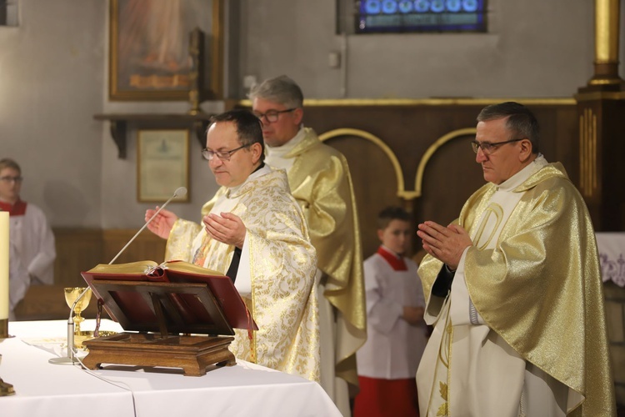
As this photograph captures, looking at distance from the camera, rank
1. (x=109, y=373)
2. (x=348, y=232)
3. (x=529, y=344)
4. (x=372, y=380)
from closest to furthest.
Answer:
(x=109, y=373) < (x=529, y=344) < (x=348, y=232) < (x=372, y=380)

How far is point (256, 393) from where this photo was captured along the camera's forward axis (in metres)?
2.61

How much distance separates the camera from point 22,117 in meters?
9.61

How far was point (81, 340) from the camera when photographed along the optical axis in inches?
128

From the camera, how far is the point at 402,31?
959 cm

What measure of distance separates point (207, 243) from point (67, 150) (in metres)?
6.20

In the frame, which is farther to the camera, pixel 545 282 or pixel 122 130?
pixel 122 130

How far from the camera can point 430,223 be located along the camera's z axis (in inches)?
144

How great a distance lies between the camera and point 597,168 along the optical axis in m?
7.96

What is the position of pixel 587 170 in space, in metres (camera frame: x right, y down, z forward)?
(2.35, -0.32, 8.03)

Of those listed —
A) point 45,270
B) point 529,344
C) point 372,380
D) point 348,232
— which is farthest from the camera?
point 45,270

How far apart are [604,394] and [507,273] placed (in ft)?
2.21

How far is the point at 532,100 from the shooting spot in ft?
29.3

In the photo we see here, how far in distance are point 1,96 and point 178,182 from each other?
200 centimetres

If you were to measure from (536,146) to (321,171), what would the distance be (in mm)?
1460

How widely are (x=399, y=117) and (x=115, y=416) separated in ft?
23.1

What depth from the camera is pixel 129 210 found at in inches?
384

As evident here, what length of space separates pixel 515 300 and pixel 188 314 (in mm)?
1328

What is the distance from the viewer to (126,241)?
9641 millimetres

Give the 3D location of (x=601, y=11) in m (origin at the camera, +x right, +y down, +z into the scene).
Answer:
(2.49, -1.70, 8.10)

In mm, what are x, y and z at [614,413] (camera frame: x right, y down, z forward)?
(1199, 812, 3732)

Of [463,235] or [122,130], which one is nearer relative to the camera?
[463,235]

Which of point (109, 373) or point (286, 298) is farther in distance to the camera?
point (286, 298)
